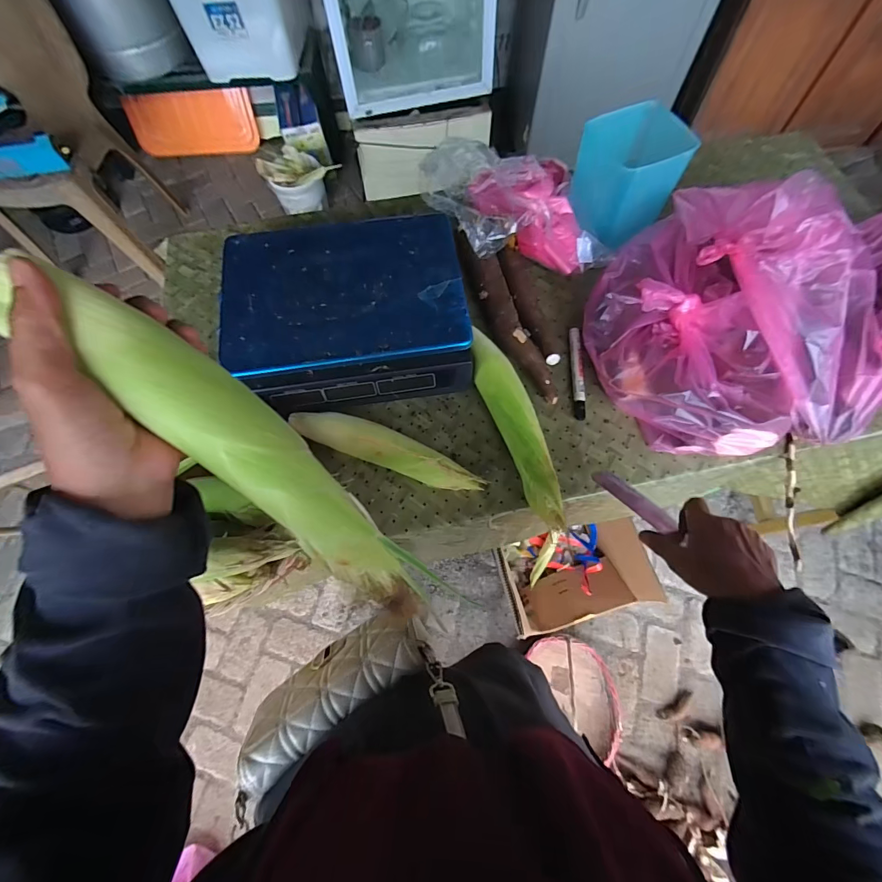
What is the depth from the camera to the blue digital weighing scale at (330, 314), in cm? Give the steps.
Opposite edges: (218, 315), (470, 315)
Physical span across the view ≈ 35.2 cm
Span in the image = 470 − 218 = 252 px
Focal length ≈ 410 px
Depth = focal length × physical span / span in the image = 410 × 35.2 / 252 = 57.3 cm
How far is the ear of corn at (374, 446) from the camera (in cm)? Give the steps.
Opposite edges: (291, 413), (484, 486)
Physical span across the view ≈ 26.7 cm
Span in the image = √((484 − 291)² + (486 − 413)²) = 206 px
Depth = focal length × physical span / span in the image = 410 × 26.7 / 206 = 53.1 cm
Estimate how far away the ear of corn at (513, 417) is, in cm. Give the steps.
Opposite edges: (474, 328), (563, 528)
Physical span across the view ≈ 28.5 cm
Span in the image = √((563 − 474)² + (528 − 328)²) = 219 px
Depth = focal length × physical span / span in the image = 410 × 28.5 / 219 = 53.4 cm
